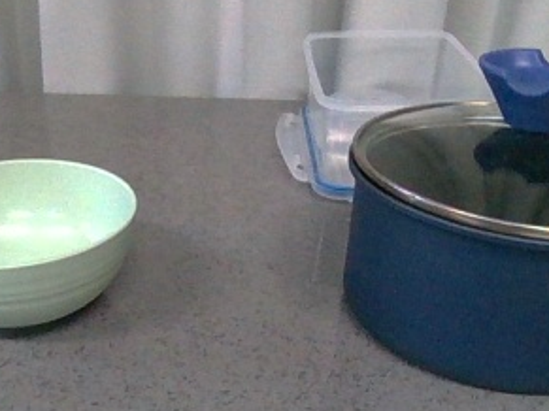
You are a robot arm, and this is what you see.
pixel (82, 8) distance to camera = 74.0 cm
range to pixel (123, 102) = 74.3 cm
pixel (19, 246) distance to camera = 44.3 cm
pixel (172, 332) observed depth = 38.9 cm
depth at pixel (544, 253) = 32.5 cm
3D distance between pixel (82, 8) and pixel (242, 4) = 15.6 cm
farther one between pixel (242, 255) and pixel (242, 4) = pixel (242, 4)
